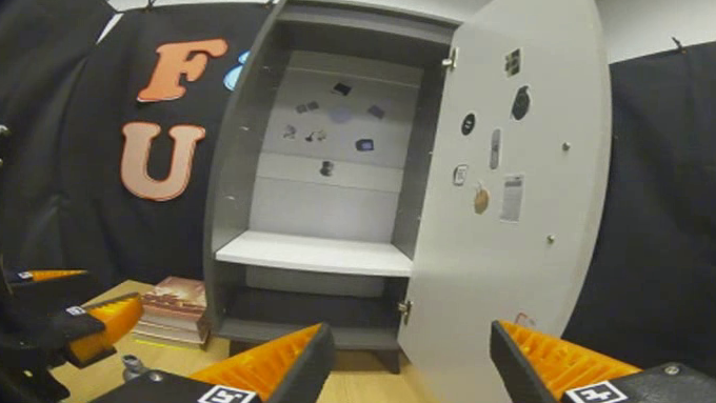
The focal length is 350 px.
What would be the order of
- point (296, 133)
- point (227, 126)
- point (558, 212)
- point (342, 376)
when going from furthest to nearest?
1. point (296, 133)
2. point (342, 376)
3. point (227, 126)
4. point (558, 212)

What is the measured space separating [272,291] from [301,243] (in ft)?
0.876

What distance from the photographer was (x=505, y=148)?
0.342 metres

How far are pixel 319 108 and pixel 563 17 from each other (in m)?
0.688

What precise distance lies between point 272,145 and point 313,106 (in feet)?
0.519

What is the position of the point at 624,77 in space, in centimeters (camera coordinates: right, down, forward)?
(105.7, -58.5, 94.5)

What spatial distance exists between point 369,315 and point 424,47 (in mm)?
764

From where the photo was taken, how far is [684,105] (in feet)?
2.222

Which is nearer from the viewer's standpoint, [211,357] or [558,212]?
[558,212]

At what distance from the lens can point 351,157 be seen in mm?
875

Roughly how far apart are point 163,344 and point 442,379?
2.245 ft

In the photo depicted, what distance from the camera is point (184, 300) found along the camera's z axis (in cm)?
76.8

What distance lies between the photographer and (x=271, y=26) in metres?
0.558

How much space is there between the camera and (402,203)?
84.4cm

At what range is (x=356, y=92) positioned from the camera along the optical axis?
2.836 feet

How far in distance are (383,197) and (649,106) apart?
1.063 meters

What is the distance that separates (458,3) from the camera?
164.4 centimetres

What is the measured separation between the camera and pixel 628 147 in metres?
0.931

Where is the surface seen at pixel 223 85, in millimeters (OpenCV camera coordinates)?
(-467, -435, 1009)

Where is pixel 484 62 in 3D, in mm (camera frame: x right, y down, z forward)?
(177, -230, 421)

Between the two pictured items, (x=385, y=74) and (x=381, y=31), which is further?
(x=385, y=74)

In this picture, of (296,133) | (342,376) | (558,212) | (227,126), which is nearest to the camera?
(558,212)

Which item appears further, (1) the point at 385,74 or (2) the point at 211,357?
(1) the point at 385,74
